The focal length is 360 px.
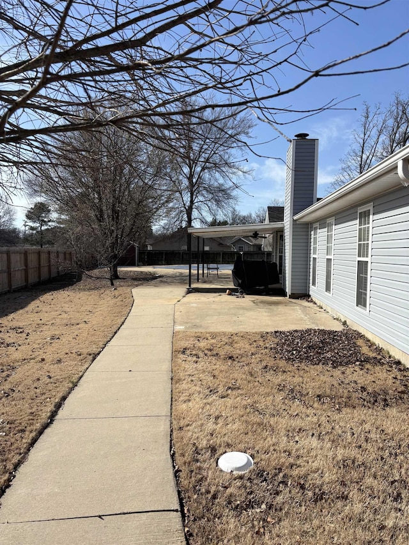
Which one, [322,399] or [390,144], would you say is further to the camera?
[390,144]

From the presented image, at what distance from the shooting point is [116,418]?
345cm

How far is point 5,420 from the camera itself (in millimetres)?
3369

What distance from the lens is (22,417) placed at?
3.43 metres

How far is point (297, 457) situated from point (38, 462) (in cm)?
197

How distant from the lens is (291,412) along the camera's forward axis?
362 cm

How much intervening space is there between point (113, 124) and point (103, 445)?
8.04ft

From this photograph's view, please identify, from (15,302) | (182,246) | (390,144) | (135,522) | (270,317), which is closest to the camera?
(135,522)

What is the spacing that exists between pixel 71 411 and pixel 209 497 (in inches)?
72.2

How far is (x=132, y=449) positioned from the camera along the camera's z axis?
9.50ft

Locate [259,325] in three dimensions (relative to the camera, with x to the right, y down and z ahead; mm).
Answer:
(1168, 1134, 7785)

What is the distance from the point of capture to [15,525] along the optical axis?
6.86ft

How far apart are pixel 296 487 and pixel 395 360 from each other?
3654mm

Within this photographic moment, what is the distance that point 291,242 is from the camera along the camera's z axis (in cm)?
1193

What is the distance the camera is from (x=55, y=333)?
710 centimetres

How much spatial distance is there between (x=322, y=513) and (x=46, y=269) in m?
18.5

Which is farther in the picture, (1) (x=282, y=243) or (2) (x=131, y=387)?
(1) (x=282, y=243)

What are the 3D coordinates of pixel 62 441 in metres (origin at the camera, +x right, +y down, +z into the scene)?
(-1.19, 1.41, 3.04)

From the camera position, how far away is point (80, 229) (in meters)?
14.9

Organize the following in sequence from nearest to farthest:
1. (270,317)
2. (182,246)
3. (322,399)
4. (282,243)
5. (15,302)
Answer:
(322,399)
(270,317)
(15,302)
(282,243)
(182,246)

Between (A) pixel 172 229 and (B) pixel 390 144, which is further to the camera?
(A) pixel 172 229

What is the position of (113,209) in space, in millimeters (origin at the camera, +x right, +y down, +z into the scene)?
(-3914, -2692, 15648)

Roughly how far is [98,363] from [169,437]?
8.00 ft
